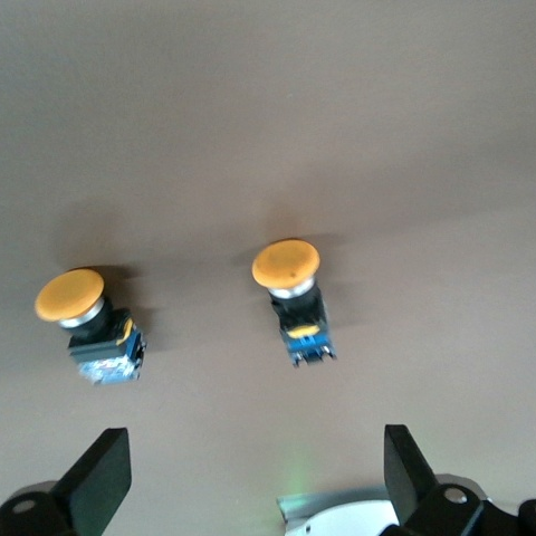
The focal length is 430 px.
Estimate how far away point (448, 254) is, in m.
0.28
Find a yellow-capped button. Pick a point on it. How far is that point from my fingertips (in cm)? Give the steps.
Where the fingertips would meet: at (260, 436), depth: about 16.4 cm
Yellow-capped button: at (72, 295), depth: about 25.2 cm
Ahead = object depth - fingertip depth = 25.2 - 16.4 = 8.8 cm
Right of the fingertips: about -11.5 cm
Down from the fingertips: about -4.9 cm
Straight-line distance = sqrt(ahead^2 + right^2 + down^2) = sqrt(8.8^2 + (-11.5)^2 + (-4.9)^2) = 15.3 cm
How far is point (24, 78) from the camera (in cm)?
19.7
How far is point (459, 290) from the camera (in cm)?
29.8
